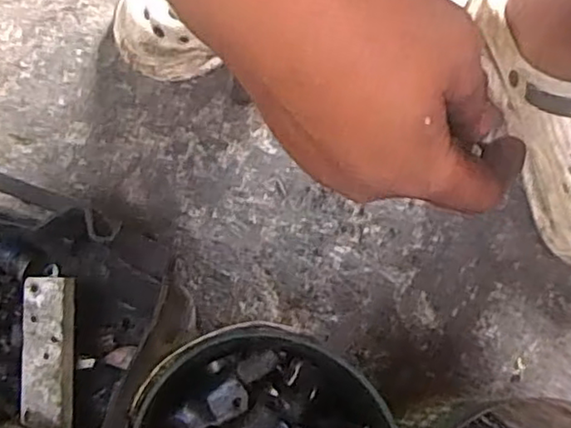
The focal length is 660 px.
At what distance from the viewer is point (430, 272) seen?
64.0 centimetres

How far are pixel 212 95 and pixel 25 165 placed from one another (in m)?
0.20

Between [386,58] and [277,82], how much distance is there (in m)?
0.04

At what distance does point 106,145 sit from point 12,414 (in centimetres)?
27.3

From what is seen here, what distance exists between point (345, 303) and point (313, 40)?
1.342 feet

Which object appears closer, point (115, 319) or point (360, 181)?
point (360, 181)

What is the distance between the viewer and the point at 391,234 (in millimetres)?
647

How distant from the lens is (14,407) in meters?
0.55

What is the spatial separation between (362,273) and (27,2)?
1.484ft

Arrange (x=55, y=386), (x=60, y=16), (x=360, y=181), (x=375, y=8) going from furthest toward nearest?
(x=60, y=16)
(x=55, y=386)
(x=360, y=181)
(x=375, y=8)

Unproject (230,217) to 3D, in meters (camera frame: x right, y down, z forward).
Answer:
(-0.054, 0.003, 0.643)

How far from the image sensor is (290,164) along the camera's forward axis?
65.9 centimetres

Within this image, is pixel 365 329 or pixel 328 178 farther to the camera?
pixel 365 329

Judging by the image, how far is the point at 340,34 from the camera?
0.25 m

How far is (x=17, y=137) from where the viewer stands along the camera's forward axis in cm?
64.9

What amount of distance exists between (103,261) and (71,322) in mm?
74

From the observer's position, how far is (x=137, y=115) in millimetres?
666

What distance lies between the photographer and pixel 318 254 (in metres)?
0.64

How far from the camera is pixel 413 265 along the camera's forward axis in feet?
2.10

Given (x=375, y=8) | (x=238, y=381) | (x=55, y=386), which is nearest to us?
(x=375, y=8)

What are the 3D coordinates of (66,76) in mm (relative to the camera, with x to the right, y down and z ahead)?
(-226, -142, 672)

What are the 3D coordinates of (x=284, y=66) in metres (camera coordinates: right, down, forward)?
(-0.001, -0.056, 0.255)

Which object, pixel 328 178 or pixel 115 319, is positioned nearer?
pixel 328 178
